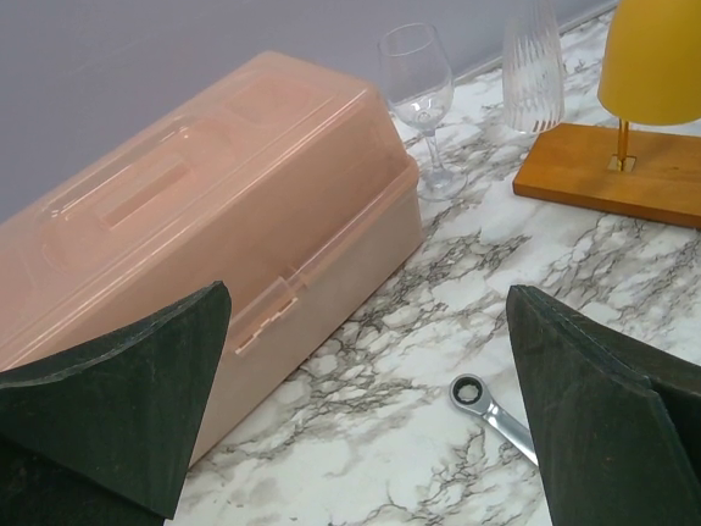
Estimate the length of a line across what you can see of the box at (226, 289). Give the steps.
Actual size ~ 26.9 cm
Edge pixels: (129, 141), (285, 378)
Apparent size = sqrt((285 - 129)**2 + (378 - 141)**2) = 284 px
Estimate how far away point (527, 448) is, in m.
0.379
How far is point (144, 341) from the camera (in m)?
0.098
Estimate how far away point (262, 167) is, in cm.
37.7
